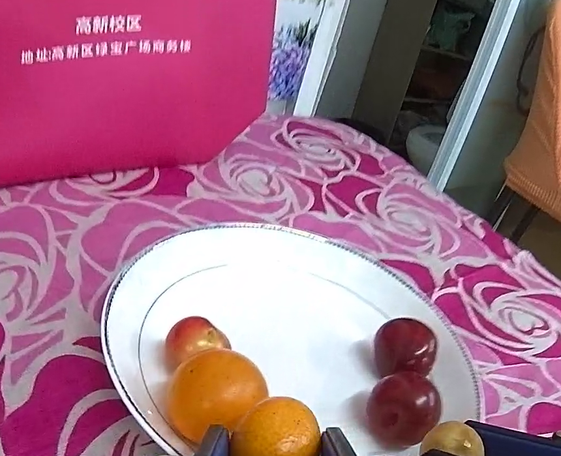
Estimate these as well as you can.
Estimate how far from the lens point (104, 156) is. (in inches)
13.8 inches
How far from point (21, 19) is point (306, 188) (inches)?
10.5 inches
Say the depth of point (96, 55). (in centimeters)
31.0 centimeters
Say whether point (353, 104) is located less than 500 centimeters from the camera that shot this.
yes
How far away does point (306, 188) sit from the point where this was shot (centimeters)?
42.1 centimeters
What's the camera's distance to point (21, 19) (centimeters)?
26.3 centimeters
